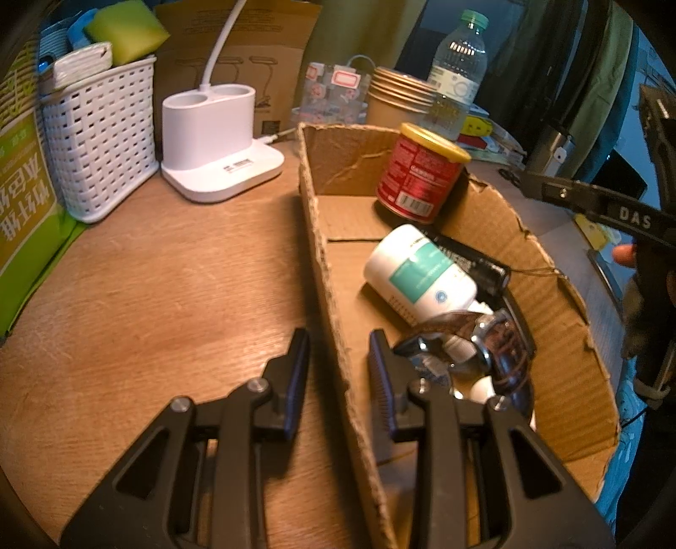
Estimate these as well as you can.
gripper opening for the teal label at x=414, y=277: 0.7 inches.
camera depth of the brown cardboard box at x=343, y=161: 7.5 inches.
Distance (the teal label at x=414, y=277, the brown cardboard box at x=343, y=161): 4.6 inches.
